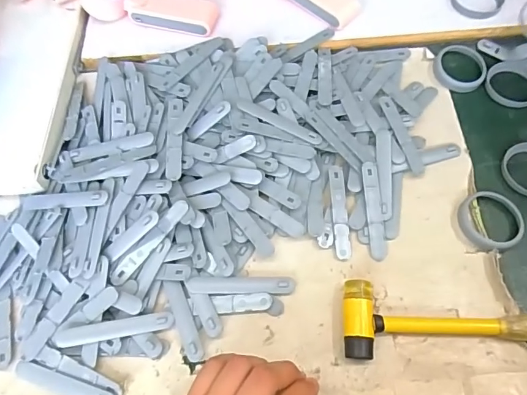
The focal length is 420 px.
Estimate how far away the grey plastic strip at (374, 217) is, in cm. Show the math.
Edge pixels: (369, 161), (379, 261)
True span ≈ 9.6 cm
Span in pixels = √((379 - 369)² + (261 - 161)²) = 100 px
Depth = focal length × true span / span in pixels = 420 × 9.6 / 100 = 40.3 cm
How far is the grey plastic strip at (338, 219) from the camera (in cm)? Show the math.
Edge pixels: (334, 165), (344, 260)
True span ≈ 9.2 cm
Span in pixels = √((344 - 334)² + (260 - 165)²) = 96 px
Depth = focal length × true span / span in pixels = 420 × 9.2 / 96 = 40.2 cm
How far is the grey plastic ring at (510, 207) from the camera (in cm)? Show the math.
Edge pixels: (457, 221), (524, 221)
True span ≈ 6.3 cm
Span in pixels = 524 - 457 = 67 px
Depth = focal length × true span / span in pixels = 420 × 6.3 / 67 = 39.5 cm
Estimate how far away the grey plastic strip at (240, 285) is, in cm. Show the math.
Edge pixels: (185, 285), (295, 285)
True span ≈ 10.0 cm
Span in pixels = 295 - 185 = 110 px
Depth = focal length × true span / span in pixels = 420 × 10.0 / 110 = 38.2 cm
